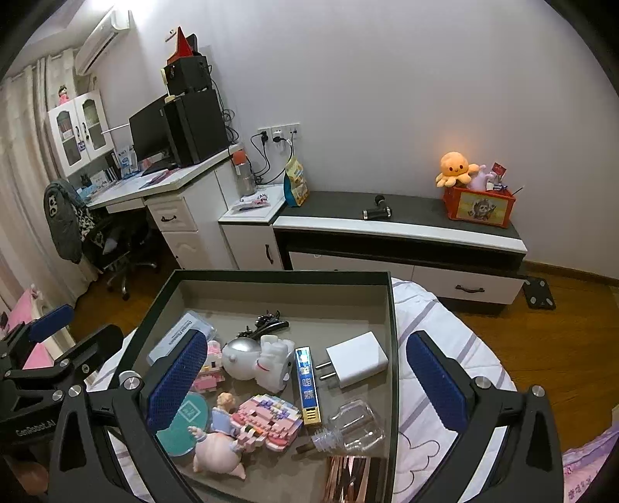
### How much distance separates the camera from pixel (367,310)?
Looks like 26.2 cm.

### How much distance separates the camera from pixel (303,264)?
Looks like 114.9 cm.

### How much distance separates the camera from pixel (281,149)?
Looks like 116.3 cm.

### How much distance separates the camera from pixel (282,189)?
Looks like 124.6 cm.

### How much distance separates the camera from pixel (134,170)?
Looks like 152.2 cm.

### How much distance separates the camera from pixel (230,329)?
Looks like 27.9 cm.

